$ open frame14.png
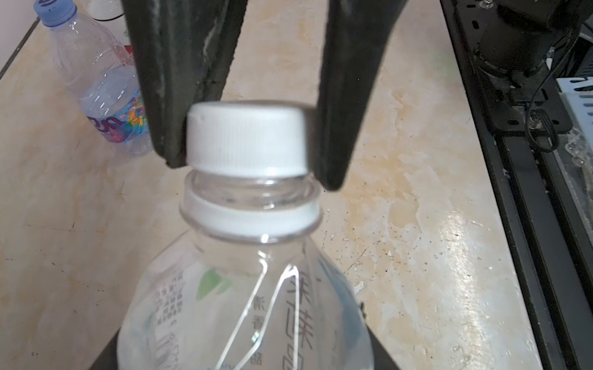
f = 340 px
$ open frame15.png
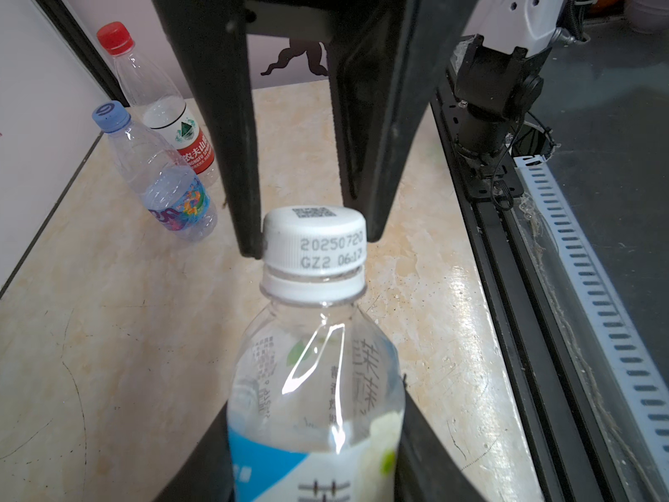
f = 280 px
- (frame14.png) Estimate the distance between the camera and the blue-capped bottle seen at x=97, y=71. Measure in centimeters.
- 29.1 cm
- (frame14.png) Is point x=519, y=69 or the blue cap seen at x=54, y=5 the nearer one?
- the blue cap seen at x=54, y=5
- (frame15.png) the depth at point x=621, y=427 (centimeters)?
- 27.6 cm
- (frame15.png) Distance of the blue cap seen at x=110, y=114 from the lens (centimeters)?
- 26.7 cm
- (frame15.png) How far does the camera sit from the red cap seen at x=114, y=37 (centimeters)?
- 28.6 cm
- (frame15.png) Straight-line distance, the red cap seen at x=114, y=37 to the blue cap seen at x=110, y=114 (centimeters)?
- 9.4 cm
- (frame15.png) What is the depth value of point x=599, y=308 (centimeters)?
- 32.6 cm
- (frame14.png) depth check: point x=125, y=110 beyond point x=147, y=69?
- yep
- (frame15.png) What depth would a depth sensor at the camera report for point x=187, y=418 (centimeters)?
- 30.6 cm
